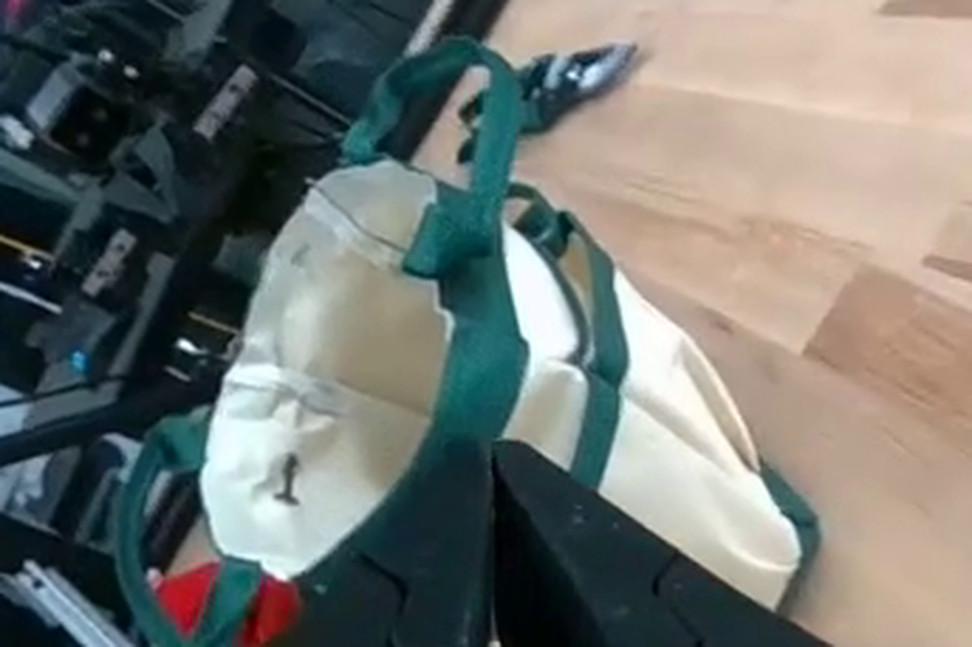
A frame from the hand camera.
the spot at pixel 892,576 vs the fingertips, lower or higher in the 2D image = lower
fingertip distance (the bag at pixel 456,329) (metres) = 0.119
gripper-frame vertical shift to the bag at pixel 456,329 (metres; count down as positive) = 0.028
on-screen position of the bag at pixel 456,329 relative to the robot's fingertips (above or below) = above
